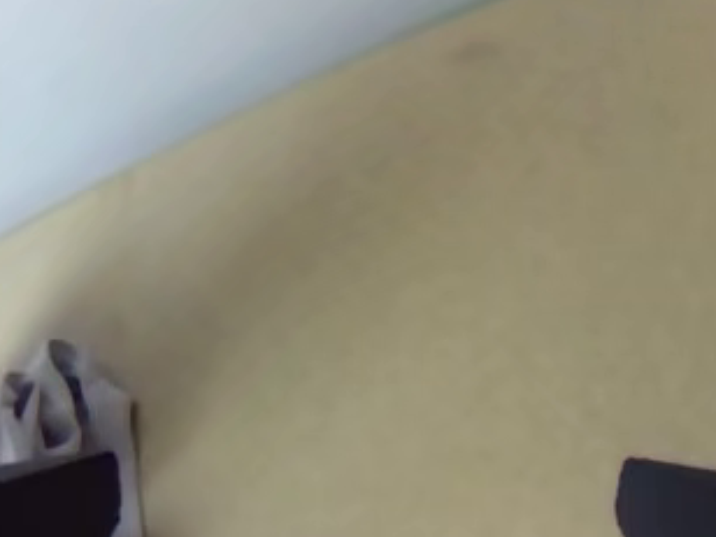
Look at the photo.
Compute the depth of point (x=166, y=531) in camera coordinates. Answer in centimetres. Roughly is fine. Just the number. 44
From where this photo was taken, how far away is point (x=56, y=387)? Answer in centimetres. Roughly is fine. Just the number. 50
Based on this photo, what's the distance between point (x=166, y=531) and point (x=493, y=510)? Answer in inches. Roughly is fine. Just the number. 8
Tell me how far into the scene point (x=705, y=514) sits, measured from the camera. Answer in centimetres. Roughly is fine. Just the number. 8
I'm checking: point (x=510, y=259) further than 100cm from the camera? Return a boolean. false
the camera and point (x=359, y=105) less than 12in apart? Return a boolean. false
